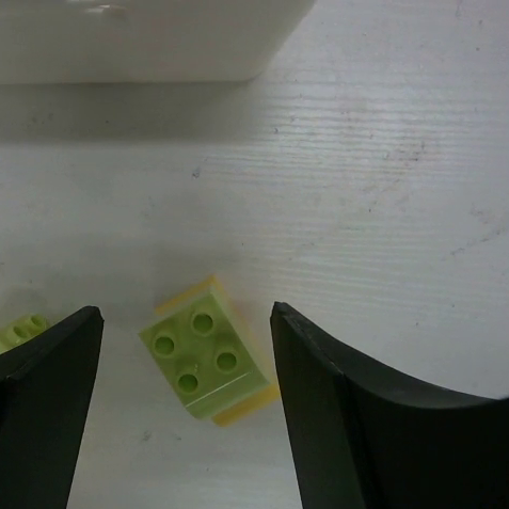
Q1. Determine the left-right offset of the light green lego at (29, 325) from the fingertips. A rough figure will do.
A1. 7 cm left

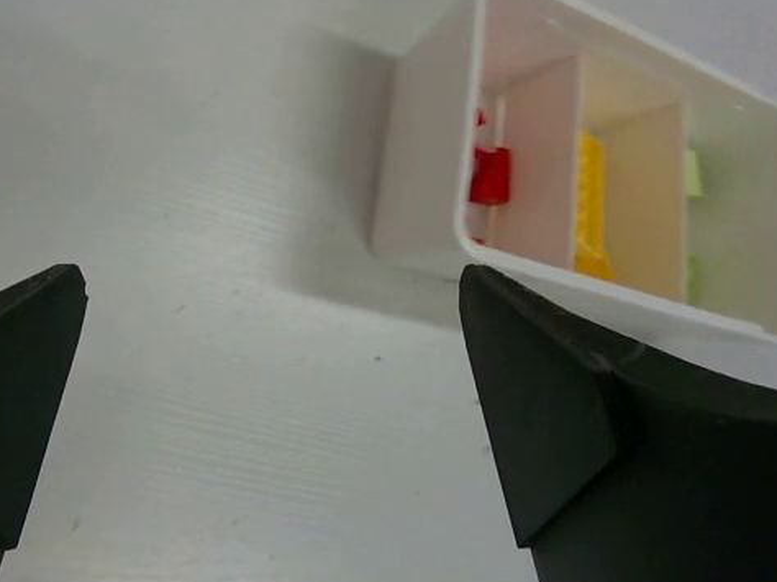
Q2. Determine the left-right offset of the yellow lego at (590, 258) from the fingertips. A rough figure will do.
A2. 17 cm right

